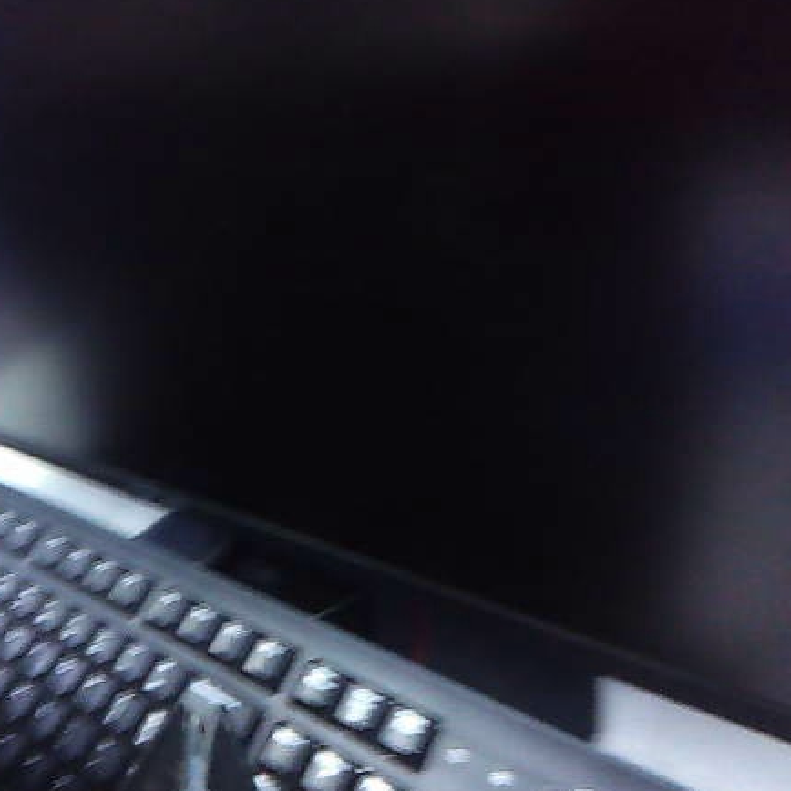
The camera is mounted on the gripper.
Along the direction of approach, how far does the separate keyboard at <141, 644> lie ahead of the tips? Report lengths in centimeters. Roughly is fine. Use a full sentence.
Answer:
The axial distance from the jaws to the separate keyboard at <141, 644> is 19 cm.
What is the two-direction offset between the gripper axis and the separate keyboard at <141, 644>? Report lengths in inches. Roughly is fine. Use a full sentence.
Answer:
Aligning the claw with the separate keyboard at <141, 644> in the gripper's own frame takes 2 in to the left and 8 in down.
